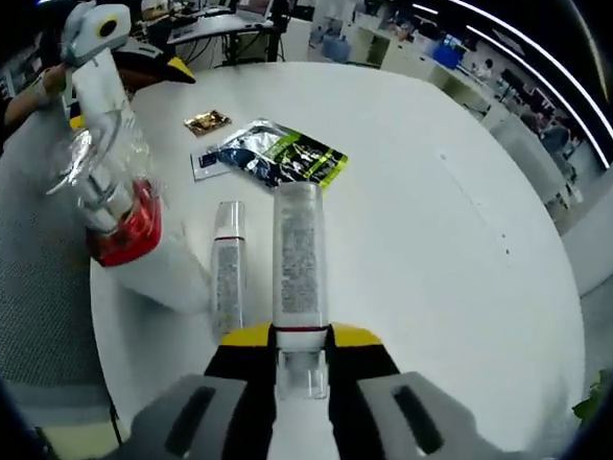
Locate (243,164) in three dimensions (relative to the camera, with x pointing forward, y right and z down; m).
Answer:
(0.257, -0.078, -0.081)

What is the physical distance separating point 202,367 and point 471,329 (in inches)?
11.62

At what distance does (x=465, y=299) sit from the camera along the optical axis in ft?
0.70

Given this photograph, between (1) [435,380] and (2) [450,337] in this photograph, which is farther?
(2) [450,337]

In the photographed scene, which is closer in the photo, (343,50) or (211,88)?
(211,88)

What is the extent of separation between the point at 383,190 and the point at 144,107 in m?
0.50

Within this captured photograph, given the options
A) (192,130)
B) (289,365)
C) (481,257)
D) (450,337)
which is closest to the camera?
(289,365)

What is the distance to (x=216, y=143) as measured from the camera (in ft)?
0.90

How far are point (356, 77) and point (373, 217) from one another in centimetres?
49.9

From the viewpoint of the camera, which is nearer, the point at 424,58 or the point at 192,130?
the point at 192,130

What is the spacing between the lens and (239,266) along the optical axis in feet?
0.55

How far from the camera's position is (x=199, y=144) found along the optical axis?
272 mm

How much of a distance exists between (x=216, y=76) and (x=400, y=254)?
544 mm

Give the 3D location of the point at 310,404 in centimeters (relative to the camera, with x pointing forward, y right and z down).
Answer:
(14.2, 0.4, 14.7)

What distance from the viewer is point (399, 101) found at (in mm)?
469

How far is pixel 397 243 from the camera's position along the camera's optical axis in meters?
0.24

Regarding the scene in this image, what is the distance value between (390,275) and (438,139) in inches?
14.73

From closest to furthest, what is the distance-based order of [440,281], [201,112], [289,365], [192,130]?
[289,365] < [440,281] < [192,130] < [201,112]

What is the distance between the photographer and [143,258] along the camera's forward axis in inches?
3.15

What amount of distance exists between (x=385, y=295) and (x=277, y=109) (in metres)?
0.34

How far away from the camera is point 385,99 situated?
45.5 cm

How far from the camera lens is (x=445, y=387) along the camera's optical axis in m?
0.16

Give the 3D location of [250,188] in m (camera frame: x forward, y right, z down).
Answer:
(0.244, -0.065, -0.047)
